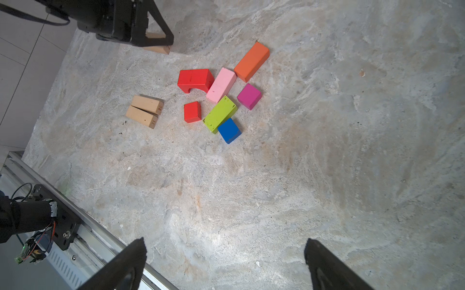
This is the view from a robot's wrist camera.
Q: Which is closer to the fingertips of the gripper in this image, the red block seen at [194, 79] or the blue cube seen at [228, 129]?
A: the blue cube
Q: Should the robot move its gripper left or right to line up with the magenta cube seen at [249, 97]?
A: right
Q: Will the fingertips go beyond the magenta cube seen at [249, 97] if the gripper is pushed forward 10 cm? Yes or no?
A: no
